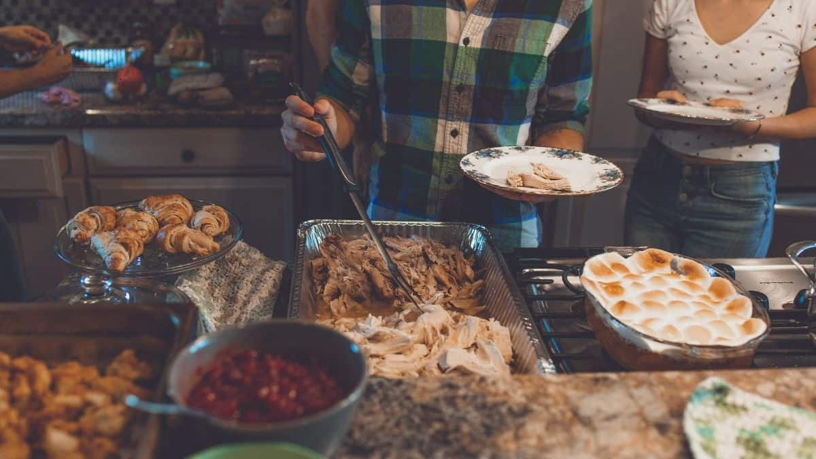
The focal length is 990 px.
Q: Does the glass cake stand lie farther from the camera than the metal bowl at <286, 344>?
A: Yes.
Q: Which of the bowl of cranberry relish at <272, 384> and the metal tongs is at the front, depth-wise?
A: bowl of cranberry relish
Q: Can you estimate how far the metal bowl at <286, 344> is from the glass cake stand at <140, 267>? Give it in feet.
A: 1.3
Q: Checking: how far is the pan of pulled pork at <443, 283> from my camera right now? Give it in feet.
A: 5.1
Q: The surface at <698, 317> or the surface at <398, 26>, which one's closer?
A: surface at <698, 317>
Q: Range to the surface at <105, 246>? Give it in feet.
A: 4.5
